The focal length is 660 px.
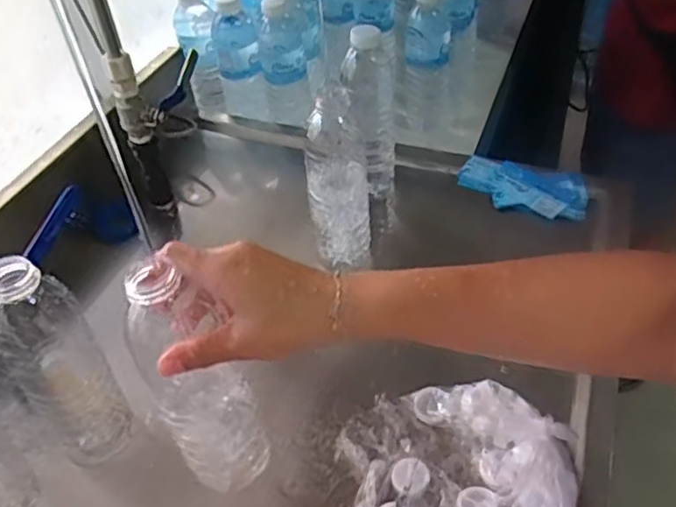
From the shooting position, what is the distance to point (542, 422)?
53.4 centimetres

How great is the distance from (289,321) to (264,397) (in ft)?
0.693

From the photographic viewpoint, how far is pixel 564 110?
1278mm

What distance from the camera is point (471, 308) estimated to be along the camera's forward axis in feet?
1.355

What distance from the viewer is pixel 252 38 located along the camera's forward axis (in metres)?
0.885

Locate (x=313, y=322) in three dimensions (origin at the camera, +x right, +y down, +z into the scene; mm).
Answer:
(-15, 43, 418)

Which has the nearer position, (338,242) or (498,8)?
(338,242)

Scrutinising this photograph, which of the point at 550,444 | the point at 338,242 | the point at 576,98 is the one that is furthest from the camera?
the point at 576,98

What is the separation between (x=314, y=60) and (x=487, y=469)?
0.579 m

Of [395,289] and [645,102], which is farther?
[645,102]

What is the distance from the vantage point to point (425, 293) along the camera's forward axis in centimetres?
41.2

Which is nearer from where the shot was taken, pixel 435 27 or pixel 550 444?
pixel 550 444

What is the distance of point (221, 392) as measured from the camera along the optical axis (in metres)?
0.543

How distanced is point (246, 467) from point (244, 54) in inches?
21.85

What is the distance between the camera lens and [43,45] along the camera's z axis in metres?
0.793

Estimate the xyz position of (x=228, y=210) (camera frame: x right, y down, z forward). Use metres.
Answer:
(-0.144, -0.058, 0.892)

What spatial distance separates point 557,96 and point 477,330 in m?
0.950

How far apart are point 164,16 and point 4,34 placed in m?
0.231

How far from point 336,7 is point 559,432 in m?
0.712

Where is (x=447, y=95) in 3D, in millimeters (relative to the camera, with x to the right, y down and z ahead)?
(170, -244, 987)

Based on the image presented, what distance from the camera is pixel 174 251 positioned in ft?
1.398

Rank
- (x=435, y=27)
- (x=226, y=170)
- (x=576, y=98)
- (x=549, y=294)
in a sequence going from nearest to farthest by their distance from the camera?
1. (x=549, y=294)
2. (x=435, y=27)
3. (x=226, y=170)
4. (x=576, y=98)

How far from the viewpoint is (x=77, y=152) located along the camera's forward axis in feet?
2.554
